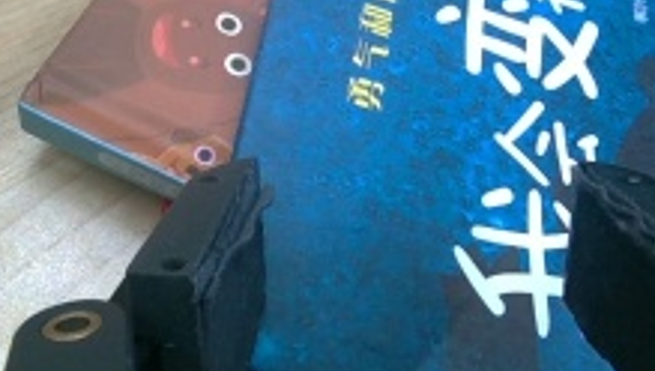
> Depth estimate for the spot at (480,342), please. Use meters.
0.100 meters
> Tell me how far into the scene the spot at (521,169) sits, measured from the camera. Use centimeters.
12.2 centimeters
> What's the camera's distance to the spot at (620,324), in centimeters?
8.2 centimeters
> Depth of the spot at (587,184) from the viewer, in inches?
3.6 inches
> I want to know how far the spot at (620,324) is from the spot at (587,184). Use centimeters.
2.0 centimeters
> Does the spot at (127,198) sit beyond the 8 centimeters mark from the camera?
Yes
